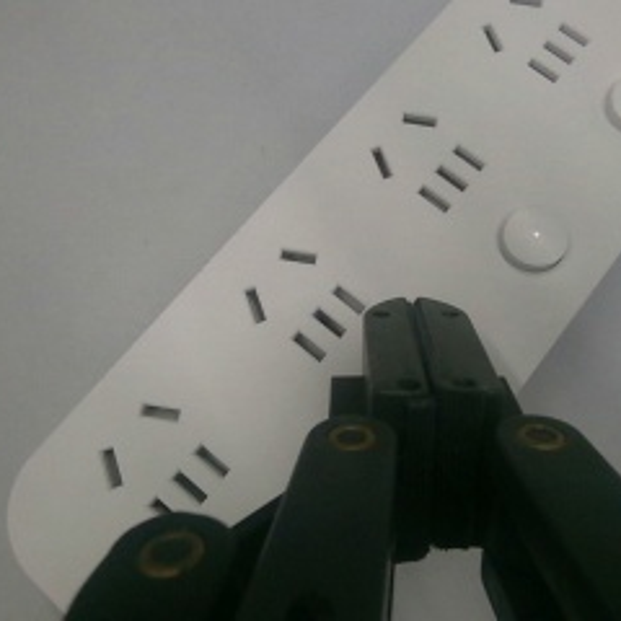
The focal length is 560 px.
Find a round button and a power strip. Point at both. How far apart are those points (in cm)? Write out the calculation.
Round button: pixel (536, 239), depth ≈ 12.0 cm
Power strip: pixel (228, 376), depth ≈ 11.5 cm
Gap in the image plane ≈ 7.1 cm
Depth gap = 12.0 − 11.5 = 0.5 cm
Straight-line distance = √(gap in the image plane² + depth gap²) = √(7.1² + 0.5²) = 7.1 cm
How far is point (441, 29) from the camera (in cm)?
13.5
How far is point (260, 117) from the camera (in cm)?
16.3
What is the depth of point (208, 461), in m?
0.11
